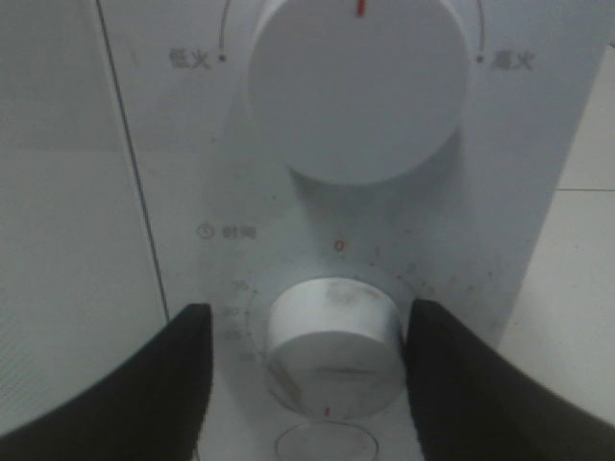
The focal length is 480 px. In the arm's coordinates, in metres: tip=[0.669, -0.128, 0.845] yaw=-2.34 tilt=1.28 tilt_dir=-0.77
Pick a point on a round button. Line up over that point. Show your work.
Round button: pixel (317, 441)
Going straight down, the gripper lands at: (307, 336)
Offset right in the picture ≈ 0.006 m
Offset up in the picture ≈ 0.007 m (measured parallel to the ground, though from here the point appears below the landing spot)
Picture right, in the arm's axes = (cos(yaw), sin(yaw)) = (cos(-2.34), sin(-2.34)) = (-0.696, -0.718)
Picture up, in the arm's axes = (-sin(yaw), cos(yaw)) = (0.718, -0.696)
Move = offset right · picture right + offset up · picture up = 0.006 · (-0.696, -0.718) + 0.007 · (0.718, -0.696) = (0.001, -0.009) m
New position = tip + move = (0.669, -0.128) + (0.001, -0.009) = (0.670, -0.137) m
Length of the move = √(0.001² + (-0.009)²) = 0.009 m
Lined up before the move (within 0.02 m)? 0.009 < 0.02, so yes
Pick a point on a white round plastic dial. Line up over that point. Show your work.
White round plastic dial: pixel (356, 96)
Going straight down, the gripper lands at: (307, 336)
Offset right in the picture ≈ 0.006 m
Offset up in the picture ≈ -0.002 m
Picture right, in the arm's axes = (cos(yaw), sin(yaw)) = (cos(-2.34), sin(-2.34)) = (-0.696, -0.718)
Picture up, in the arm's axes = (-sin(yaw), cos(yaw)) = (0.718, -0.696)
Move = offset right · picture right + offset up · picture up = 0.006 · (-0.696, -0.718) + (-0.002) · (0.718, -0.696) = (-0.006, -0.003) m
New position = tip + move = (0.669, -0.128) + (-0.006, -0.003) = (0.663, -0.131) m
Length of the move = √((-0.006)² + (-0.003)²) = 0.007 m
Lined up before the move (within 0.02 m)? 0.007 < 0.02, so yes
